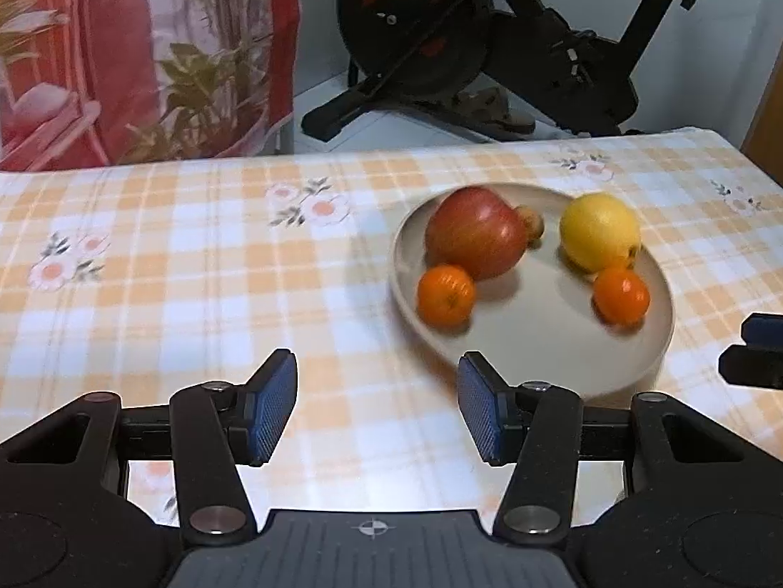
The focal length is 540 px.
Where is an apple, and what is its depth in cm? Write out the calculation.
Pixel: (475, 231)
Edges: (432, 215), (524, 250)
Size in pixels = √((524 − 432)² + (250 − 215)²) = 98 px
Real size ≈ 6.3 cm
Depth = focal length × real size ÷ size in pixels = 540 × 6.3 ÷ 98 = 34.7 cm
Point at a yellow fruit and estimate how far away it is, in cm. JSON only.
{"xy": [597, 224], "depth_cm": 34.3}
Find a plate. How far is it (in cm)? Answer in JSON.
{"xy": [534, 321], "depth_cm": 33.6}
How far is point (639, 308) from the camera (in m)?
0.32
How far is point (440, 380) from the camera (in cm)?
30.2
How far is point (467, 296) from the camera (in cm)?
31.4
